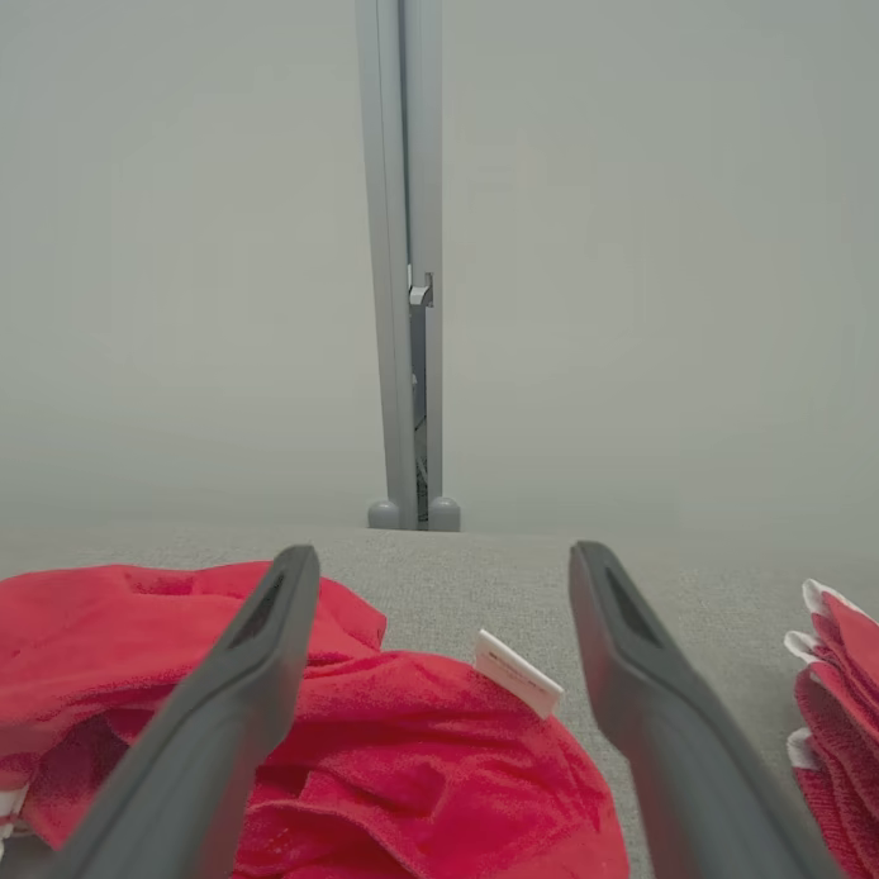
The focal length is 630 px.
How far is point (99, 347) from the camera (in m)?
0.70
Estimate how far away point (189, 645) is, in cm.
19.6
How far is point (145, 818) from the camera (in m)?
0.06
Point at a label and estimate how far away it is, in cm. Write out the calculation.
Location: (500, 663)
Edge pixels: (475, 645), (556, 706)
Span in pixels = sqrt((556 - 475)**2 + (706 - 645)**2) = 101 px
True span ~ 2.6 cm
Distance = focal length * true span / span in pixels = 630 * 2.6 / 101 = 16.2 cm
